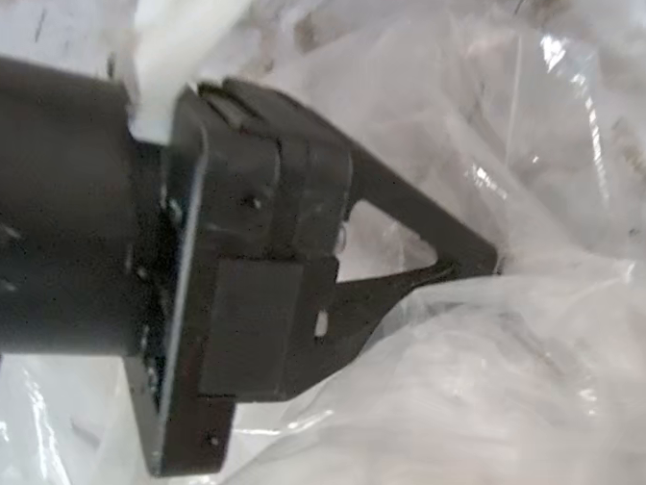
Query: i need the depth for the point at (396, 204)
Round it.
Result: 7 inches
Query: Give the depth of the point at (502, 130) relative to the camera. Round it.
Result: 9 inches
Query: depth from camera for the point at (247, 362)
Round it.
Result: 5 inches
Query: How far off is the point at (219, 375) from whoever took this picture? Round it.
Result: 5 inches
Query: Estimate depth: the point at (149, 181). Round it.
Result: 6 inches
